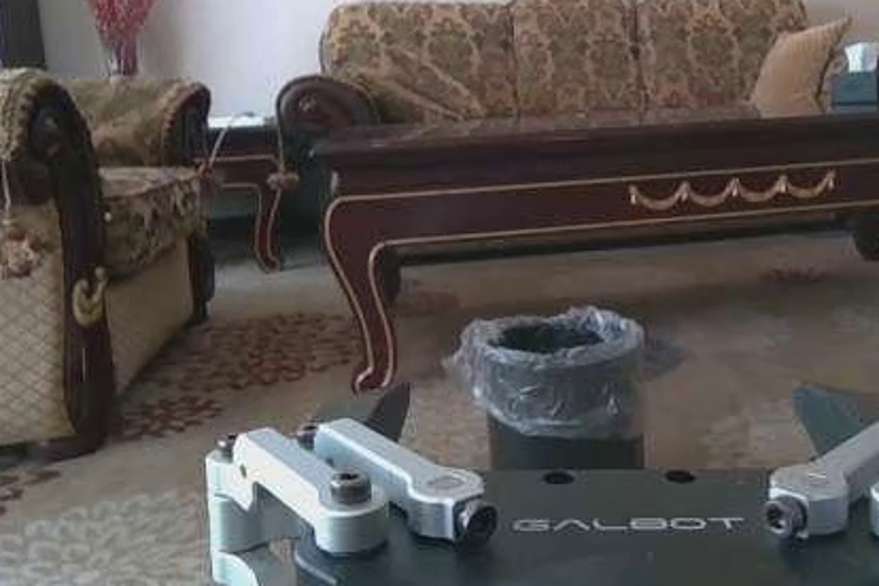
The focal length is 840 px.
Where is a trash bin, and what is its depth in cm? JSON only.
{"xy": [557, 381], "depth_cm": 105.6}
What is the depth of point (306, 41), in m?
3.61
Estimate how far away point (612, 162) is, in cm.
170.2
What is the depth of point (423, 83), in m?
2.96
